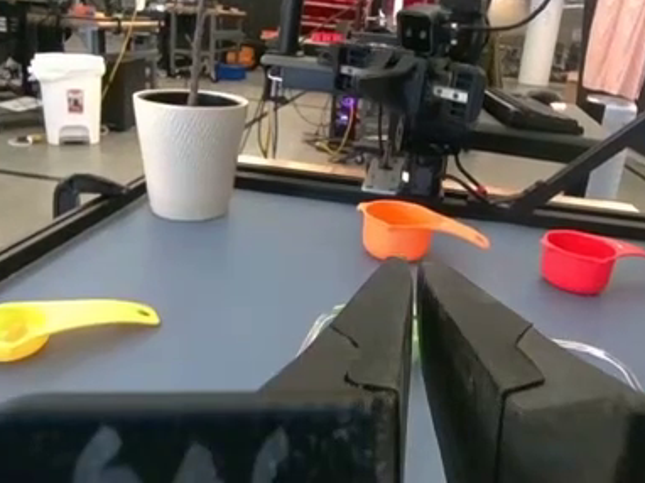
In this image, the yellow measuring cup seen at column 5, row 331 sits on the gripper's left.
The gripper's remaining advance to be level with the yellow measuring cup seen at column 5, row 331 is 22.5 centimeters.
